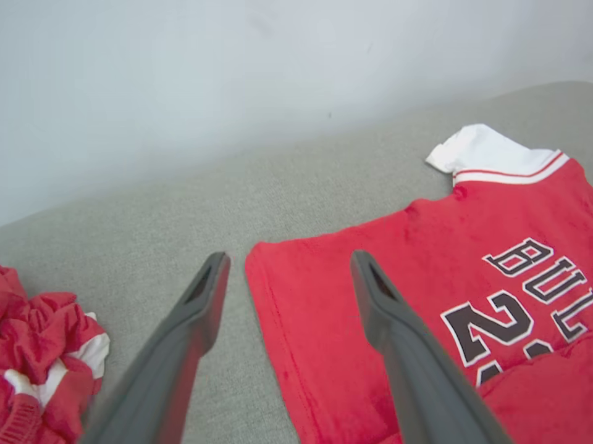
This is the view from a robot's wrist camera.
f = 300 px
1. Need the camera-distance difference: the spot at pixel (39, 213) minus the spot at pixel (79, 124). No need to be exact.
-3 inches
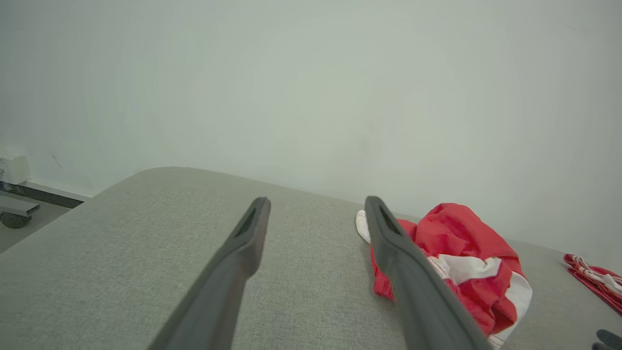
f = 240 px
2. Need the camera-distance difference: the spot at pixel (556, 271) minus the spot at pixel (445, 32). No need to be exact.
-5 inches
